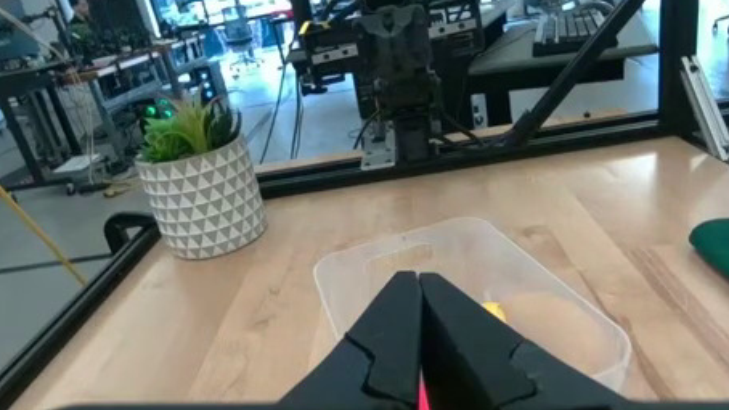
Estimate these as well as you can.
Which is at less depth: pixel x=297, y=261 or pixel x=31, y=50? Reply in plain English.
Comparing pixel x=297, y=261 and pixel x=31, y=50, the smaller distance from the camera belongs to pixel x=297, y=261.
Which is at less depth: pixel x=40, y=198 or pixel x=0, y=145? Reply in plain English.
Comparing pixel x=40, y=198 and pixel x=0, y=145, the smaller distance from the camera belongs to pixel x=40, y=198.
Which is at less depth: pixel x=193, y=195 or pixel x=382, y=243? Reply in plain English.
Comparing pixel x=193, y=195 and pixel x=382, y=243, the smaller distance from the camera belongs to pixel x=382, y=243.
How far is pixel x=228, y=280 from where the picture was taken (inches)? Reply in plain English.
Along the camera's viewing axis, pixel x=228, y=280 is 21.6 in out.
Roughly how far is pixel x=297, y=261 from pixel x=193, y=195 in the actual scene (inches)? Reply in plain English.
The estimated distance from pixel x=193, y=195 to pixel x=297, y=261 is 5.4 in.
